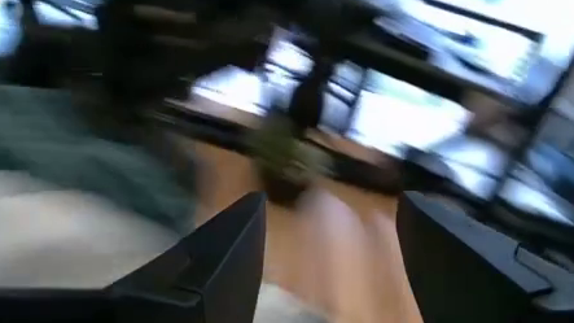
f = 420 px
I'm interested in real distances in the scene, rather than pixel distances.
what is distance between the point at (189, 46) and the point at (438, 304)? 16.7 centimeters
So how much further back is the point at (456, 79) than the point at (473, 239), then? 99.0 centimeters
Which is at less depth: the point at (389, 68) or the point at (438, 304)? the point at (438, 304)
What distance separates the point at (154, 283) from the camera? 6.0 centimeters
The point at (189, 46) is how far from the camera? 20.2 centimeters
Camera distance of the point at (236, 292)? 7.5 centimeters
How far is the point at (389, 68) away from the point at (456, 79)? 17.3 centimeters
